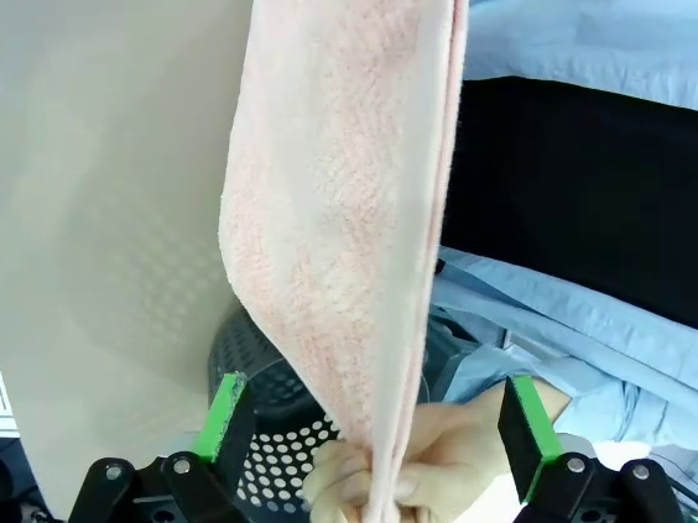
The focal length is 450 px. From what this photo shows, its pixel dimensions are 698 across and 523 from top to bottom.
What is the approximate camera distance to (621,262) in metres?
0.38

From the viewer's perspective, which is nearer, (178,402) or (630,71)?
(630,71)

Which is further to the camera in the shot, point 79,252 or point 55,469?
point 55,469

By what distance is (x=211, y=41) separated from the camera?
1.503ft

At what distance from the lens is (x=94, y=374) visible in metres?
0.50

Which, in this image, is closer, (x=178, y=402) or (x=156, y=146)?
(x=156, y=146)

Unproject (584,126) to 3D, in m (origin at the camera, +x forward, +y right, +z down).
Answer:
(0.400, 0.240, -0.138)

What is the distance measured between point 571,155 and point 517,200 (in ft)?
0.27

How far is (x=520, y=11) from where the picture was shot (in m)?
0.41

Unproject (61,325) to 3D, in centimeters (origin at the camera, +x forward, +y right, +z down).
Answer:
(47.2, -35.7, 7.9)

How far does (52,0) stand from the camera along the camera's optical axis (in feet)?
1.21

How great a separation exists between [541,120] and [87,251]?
1.758ft

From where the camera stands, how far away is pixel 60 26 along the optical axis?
38.3cm

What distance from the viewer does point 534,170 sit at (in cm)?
45.2

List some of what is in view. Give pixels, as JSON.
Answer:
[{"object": "towel", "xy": [339, 203]}, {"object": "basket", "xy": [265, 388]}]

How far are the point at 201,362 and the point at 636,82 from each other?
59.9 centimetres

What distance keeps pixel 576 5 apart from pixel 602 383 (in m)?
0.37

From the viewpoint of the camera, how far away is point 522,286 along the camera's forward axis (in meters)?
0.47
